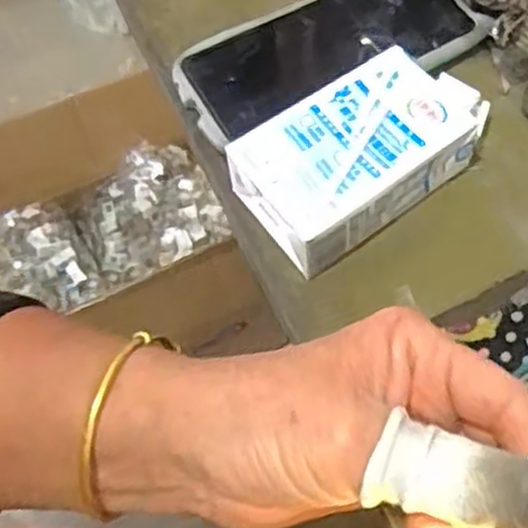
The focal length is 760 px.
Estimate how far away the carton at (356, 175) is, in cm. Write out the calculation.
Edge pixels: (265, 230), (470, 86)
True span ~ 12.7 cm
Apparent span = sqrt((470 - 265)**2 + (230 - 86)**2) = 251 px
Distance from the camera = focal length * true span / apparent span = 760 * 12.7 / 251 = 38.5 cm
